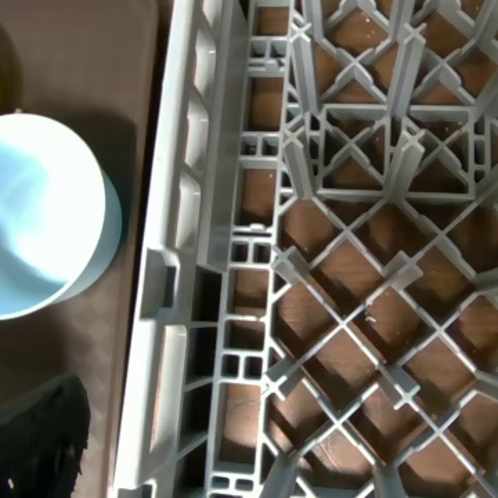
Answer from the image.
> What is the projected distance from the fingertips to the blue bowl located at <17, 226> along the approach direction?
0.204 m
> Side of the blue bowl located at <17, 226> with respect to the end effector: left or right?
left
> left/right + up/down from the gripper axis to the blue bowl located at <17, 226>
0.191 m to the left; 0.040 m down
